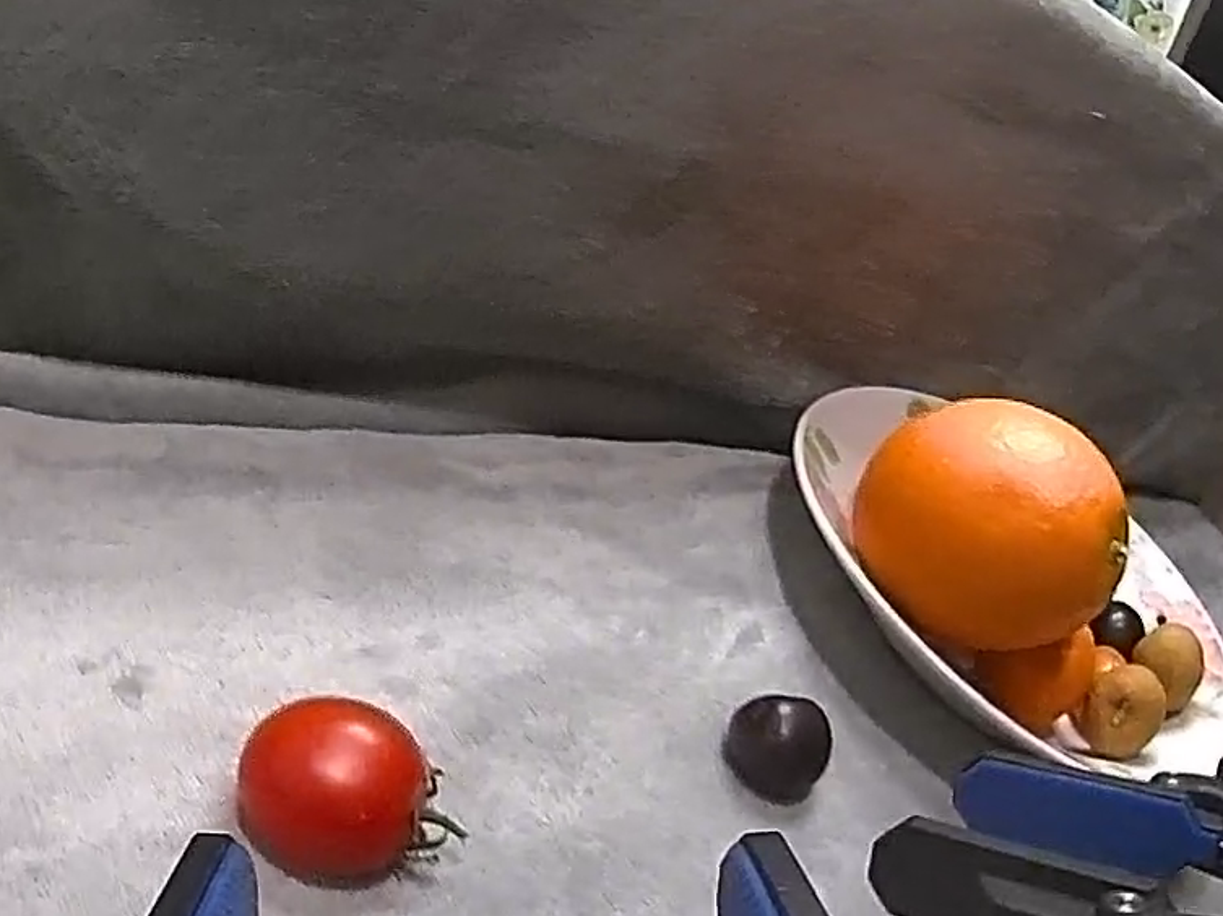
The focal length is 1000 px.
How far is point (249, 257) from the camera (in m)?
0.24
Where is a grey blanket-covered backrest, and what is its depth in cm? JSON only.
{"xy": [332, 33], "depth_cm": 19.7}
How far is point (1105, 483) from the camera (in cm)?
21.0
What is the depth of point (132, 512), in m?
0.23
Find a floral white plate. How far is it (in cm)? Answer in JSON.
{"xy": [837, 436], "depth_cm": 30.7}
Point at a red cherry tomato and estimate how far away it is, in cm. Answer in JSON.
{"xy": [332, 773], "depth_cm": 16.6}
